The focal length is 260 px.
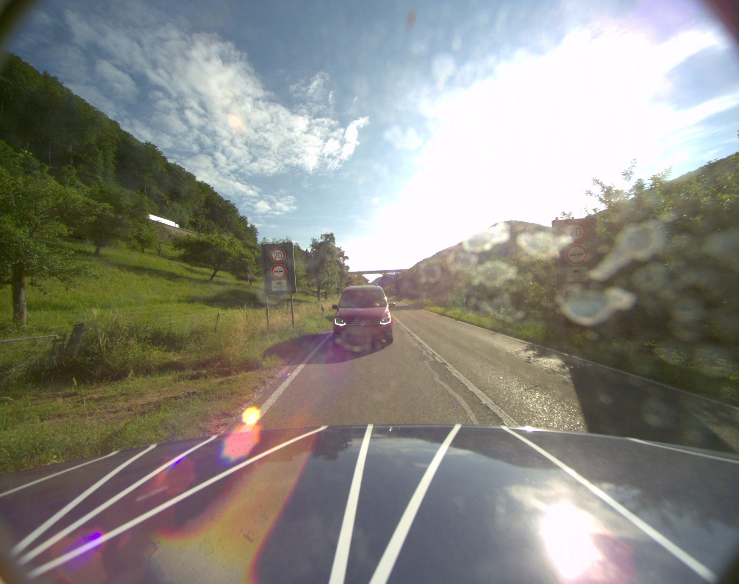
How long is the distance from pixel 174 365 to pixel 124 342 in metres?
1.43

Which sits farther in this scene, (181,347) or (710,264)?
(181,347)

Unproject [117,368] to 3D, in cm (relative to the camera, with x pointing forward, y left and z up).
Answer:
(549, 536, -155)

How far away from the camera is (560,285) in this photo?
283 inches

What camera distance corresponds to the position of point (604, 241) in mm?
9696

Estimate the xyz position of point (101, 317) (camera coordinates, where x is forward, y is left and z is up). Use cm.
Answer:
(1233, 1283, -108)

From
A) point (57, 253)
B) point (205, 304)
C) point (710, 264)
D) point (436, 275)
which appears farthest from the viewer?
point (436, 275)

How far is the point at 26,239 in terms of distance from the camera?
7.65 m

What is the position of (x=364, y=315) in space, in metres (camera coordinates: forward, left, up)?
(7.67, 0.18, -0.62)

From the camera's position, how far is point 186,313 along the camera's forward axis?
53.9ft

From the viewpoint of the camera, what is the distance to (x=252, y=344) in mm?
7969

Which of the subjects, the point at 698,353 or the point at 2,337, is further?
the point at 2,337

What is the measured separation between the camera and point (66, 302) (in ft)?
41.0

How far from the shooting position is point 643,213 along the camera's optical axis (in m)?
7.80

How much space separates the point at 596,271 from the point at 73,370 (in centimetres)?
1432

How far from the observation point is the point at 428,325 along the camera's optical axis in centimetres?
1234

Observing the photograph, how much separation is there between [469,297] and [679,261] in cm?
1430

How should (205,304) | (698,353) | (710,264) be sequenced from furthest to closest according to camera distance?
1. (205,304)
2. (698,353)
3. (710,264)

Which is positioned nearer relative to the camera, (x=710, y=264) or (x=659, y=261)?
(x=710, y=264)

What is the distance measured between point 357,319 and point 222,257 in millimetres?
28379

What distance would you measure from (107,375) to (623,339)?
12.4 metres

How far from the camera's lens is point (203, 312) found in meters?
17.8

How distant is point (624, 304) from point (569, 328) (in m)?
1.73
